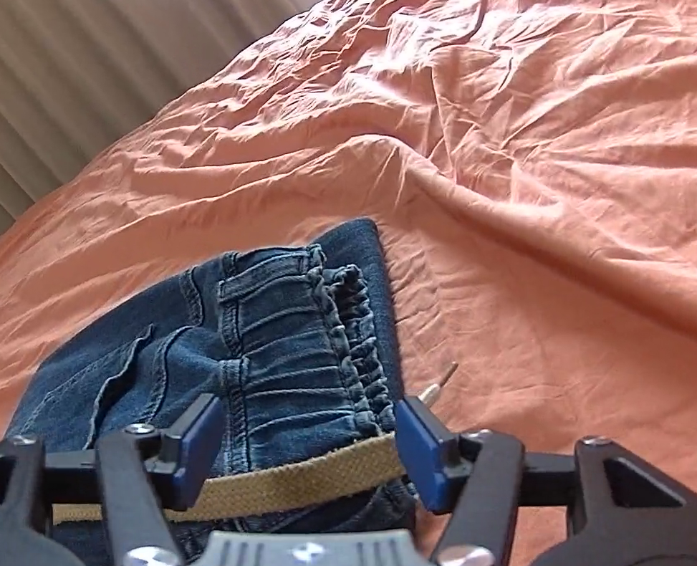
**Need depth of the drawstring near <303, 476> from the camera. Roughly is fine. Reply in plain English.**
Along the camera's viewing axis, the drawstring near <303, 476> is 16 centimetres out.

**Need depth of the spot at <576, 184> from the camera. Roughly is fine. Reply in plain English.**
Along the camera's viewing axis, the spot at <576, 184> is 27 centimetres out.

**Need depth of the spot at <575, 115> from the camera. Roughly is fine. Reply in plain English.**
Along the camera's viewing axis, the spot at <575, 115> is 31 centimetres out.

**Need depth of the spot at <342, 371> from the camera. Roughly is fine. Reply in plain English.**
Along the camera's viewing axis, the spot at <342, 371> is 23 centimetres out.

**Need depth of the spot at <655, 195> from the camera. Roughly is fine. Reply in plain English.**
Along the camera's viewing axis, the spot at <655, 195> is 23 centimetres out.

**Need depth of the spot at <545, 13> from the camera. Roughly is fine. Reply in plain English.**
Along the camera's viewing axis, the spot at <545, 13> is 43 centimetres out.

